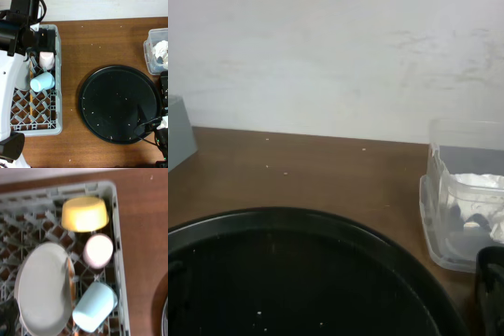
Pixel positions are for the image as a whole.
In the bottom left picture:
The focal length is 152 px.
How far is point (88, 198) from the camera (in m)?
0.360
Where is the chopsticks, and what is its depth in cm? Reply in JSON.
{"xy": [70, 280], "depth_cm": 35.1}
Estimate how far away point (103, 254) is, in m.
0.317
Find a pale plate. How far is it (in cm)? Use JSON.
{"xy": [44, 289], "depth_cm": 30.9}
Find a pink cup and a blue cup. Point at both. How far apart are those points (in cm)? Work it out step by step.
Pink cup: at (98, 250), depth ≈ 31.6 cm
Blue cup: at (95, 307), depth ≈ 30.1 cm
Difference in the image plane ≈ 11.3 cm
Depth difference = 31.6 − 30.1 = 1.5 cm
Straight-line distance = √(difference in the image plane² + depth difference²) = √(11.3² + 1.5²) = 11.4 cm
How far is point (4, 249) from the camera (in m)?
0.442
